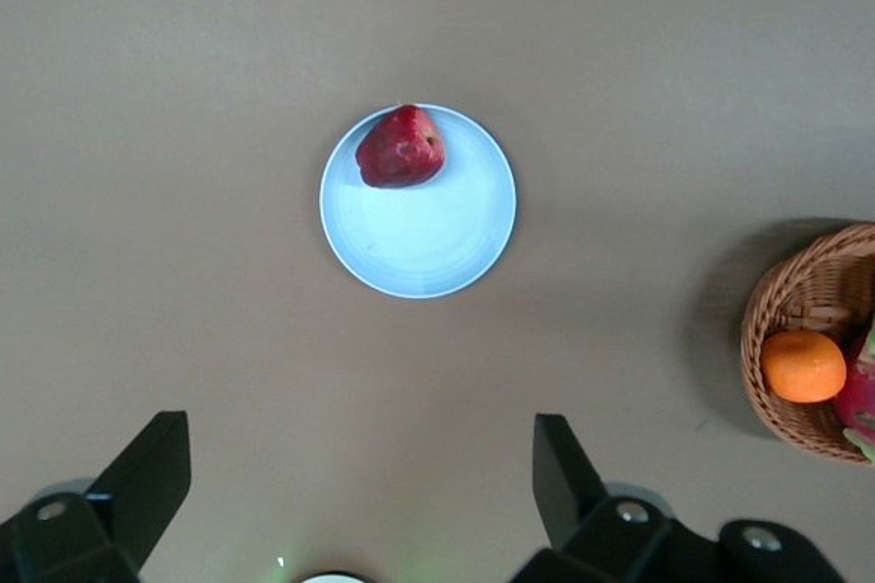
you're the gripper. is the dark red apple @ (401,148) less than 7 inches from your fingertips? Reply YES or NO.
NO
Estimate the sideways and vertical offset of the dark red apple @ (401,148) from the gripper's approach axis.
0.5 inches right, then 4.0 inches up
